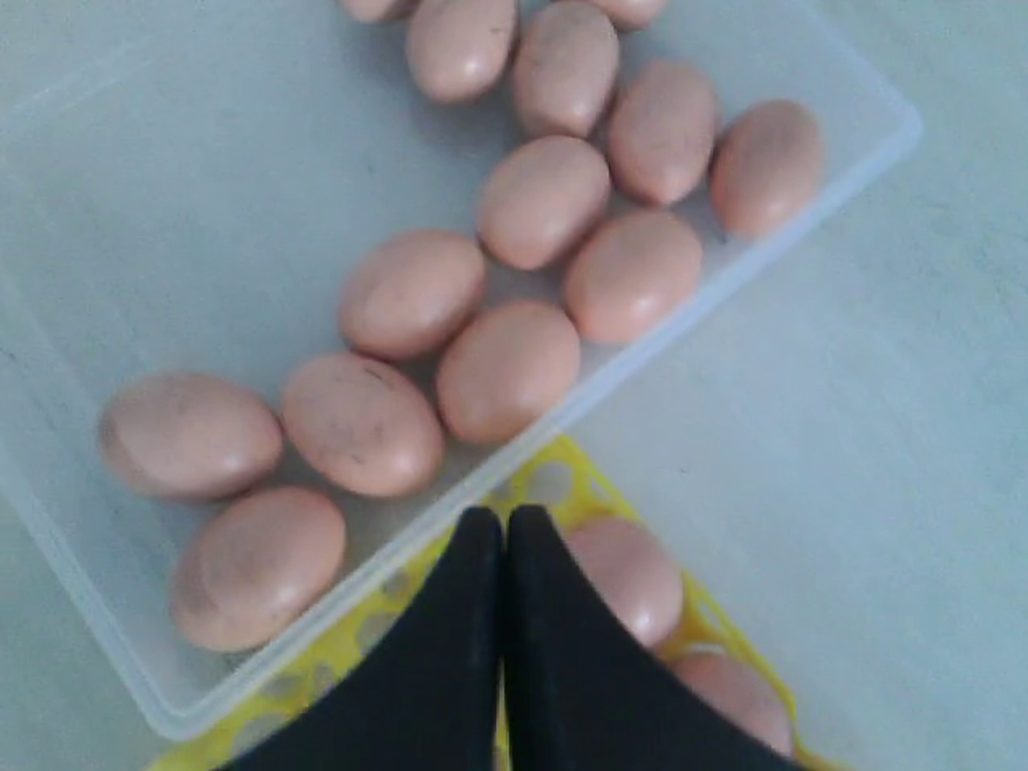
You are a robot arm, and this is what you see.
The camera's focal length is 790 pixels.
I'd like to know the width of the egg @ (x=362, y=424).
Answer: About 4.1 cm.
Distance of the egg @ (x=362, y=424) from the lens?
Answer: About 25.6 cm.
